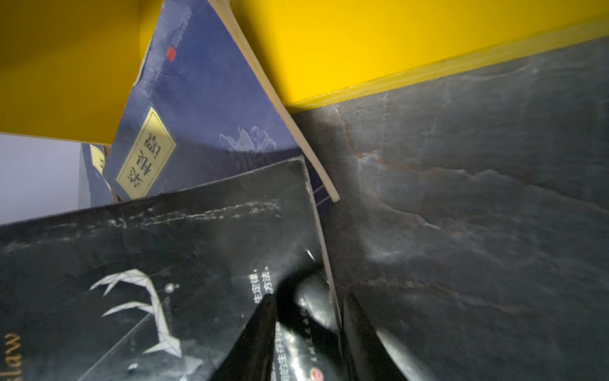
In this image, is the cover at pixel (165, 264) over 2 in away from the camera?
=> Yes.
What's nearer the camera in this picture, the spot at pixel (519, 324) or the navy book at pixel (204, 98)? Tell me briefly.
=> The spot at pixel (519, 324), it seems.
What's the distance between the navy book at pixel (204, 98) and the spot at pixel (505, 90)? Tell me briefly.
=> I'd say 5.4 in.
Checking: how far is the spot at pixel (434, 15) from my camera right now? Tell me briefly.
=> It's about 3.0 in away.
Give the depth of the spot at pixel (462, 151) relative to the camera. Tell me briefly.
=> Close to 3.1 in.
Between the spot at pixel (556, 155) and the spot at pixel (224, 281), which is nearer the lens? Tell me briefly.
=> The spot at pixel (556, 155) sits closer.
